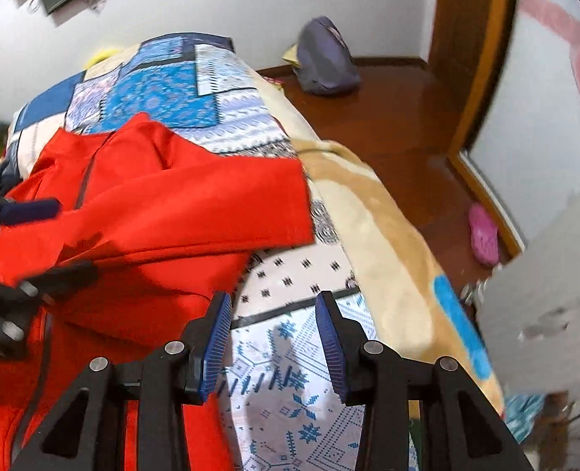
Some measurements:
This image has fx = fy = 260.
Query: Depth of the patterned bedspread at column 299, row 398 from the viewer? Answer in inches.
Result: 5.6 in.
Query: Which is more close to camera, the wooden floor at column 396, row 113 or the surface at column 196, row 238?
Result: The surface at column 196, row 238.
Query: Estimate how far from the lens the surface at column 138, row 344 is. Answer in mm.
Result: 158 mm.
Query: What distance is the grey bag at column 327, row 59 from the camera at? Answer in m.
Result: 1.102 m.
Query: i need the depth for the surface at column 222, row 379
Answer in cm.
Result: 16.1 cm.
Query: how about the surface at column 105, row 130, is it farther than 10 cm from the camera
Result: Yes.
